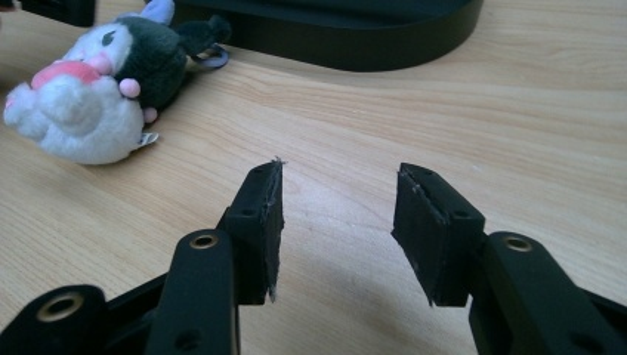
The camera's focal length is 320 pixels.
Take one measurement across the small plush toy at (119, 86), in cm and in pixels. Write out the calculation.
Physical span ≈ 12.0 cm
Endpoints: (42, 147), (204, 21)
Apparent span = √((204 − 42)² + (147 − 21)²) = 205 px
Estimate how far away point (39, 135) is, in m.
0.152
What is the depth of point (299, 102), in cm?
19.7
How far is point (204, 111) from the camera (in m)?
0.203
